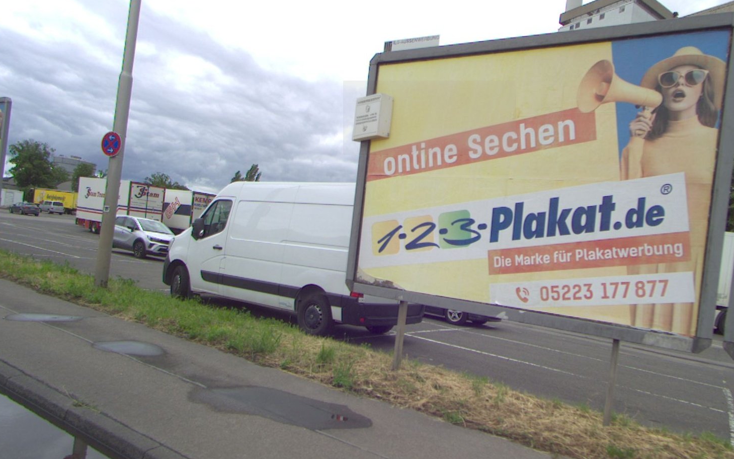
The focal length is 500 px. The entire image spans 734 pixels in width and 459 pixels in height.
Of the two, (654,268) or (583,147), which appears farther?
(583,147)

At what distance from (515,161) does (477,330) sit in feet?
25.1

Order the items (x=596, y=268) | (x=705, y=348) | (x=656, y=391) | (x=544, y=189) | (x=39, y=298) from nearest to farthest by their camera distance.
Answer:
(x=705, y=348), (x=596, y=268), (x=544, y=189), (x=656, y=391), (x=39, y=298)

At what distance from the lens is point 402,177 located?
19.0 ft

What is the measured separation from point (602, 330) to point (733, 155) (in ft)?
5.76

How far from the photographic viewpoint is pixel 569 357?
9393 millimetres

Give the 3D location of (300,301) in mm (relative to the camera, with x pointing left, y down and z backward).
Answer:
(1091, 1149, -8264)

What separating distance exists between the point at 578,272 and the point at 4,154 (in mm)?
12910

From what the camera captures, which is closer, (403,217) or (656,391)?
(403,217)

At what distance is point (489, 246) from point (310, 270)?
3.69 m

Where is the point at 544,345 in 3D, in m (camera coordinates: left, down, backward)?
(-3.94, 2.47, -10.65)

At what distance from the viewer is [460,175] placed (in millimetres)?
5339

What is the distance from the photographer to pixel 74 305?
7.78 metres

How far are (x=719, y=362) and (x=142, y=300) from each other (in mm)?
14283

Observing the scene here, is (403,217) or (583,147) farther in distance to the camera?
(403,217)

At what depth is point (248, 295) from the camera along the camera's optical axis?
8869mm

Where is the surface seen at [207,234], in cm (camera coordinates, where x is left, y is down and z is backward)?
(303, 10, -978)

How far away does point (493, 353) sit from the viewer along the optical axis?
8.58 meters

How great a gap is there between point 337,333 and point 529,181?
4.74 metres

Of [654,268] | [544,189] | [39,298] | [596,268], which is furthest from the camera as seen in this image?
[39,298]

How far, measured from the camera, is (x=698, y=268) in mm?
3992

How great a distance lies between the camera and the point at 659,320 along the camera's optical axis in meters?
4.09

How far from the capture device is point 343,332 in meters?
8.67
